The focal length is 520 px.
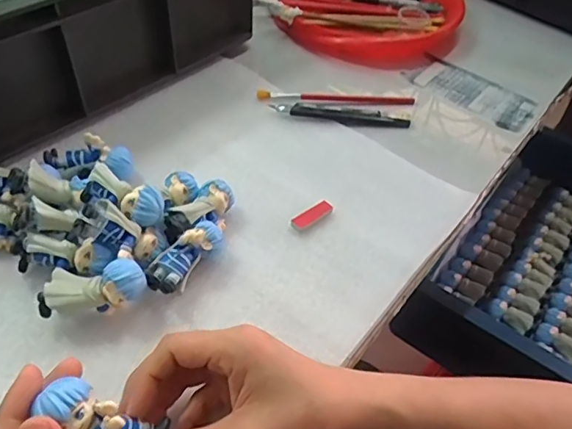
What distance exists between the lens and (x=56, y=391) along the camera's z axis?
24.3 cm

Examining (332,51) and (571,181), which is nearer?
(332,51)

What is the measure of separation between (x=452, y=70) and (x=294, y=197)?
306 millimetres

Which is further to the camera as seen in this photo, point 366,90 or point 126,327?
point 366,90

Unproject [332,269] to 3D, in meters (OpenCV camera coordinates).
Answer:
(0.035, 0.042, 0.387)

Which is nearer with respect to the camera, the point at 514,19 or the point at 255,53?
the point at 255,53

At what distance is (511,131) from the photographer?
1.757 feet

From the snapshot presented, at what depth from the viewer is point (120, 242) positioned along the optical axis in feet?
1.156

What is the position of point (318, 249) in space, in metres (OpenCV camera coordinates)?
(0.025, 0.027, 0.399)

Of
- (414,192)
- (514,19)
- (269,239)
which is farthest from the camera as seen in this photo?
(514,19)

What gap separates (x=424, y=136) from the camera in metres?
0.526

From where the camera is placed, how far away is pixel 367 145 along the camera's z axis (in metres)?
0.485

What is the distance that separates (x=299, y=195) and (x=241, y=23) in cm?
24.9

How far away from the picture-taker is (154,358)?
0.890 ft

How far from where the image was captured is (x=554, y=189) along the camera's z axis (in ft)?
2.637

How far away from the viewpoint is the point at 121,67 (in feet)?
1.754

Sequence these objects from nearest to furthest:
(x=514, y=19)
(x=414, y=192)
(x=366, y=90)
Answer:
(x=414, y=192), (x=366, y=90), (x=514, y=19)

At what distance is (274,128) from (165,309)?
0.693 ft

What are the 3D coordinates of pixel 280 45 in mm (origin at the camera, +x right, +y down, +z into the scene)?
(-7, -202, 624)

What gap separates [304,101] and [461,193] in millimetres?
183

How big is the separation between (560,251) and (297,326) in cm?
52.6

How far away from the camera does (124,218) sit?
35.2 centimetres

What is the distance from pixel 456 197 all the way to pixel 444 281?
244 millimetres
